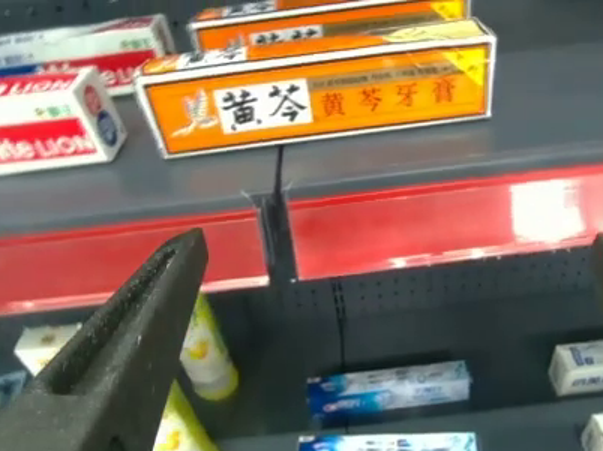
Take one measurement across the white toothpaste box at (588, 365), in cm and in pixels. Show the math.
True size ≈ 6.1 cm
Edge pixels: (586, 342), (592, 391)
Apparent size = sqrt((592 - 586)^2 + (391 - 342)^2) = 49 px
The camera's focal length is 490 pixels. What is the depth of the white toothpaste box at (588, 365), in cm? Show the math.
Depth = focal length * true size / apparent size = 490 * 6.1 / 49 = 61.0 cm
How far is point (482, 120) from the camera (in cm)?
27.8
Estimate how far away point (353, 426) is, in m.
0.623
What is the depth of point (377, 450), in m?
0.566
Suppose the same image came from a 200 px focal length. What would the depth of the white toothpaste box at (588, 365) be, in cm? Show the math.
Depth = focal length * true size / apparent size = 200 * 6.1 / 49 = 24.9 cm
